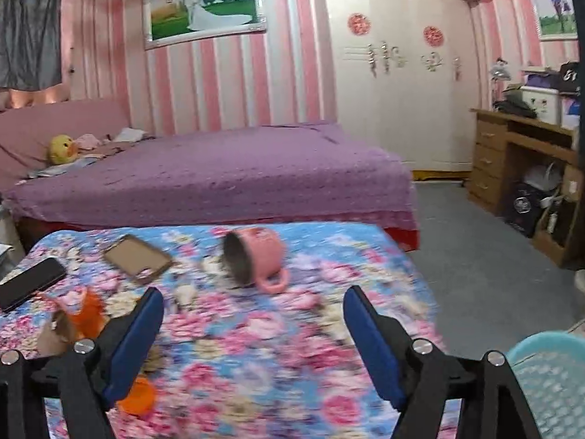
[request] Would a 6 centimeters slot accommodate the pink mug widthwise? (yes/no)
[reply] No.
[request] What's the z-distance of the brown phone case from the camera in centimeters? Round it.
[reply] 47 centimeters.
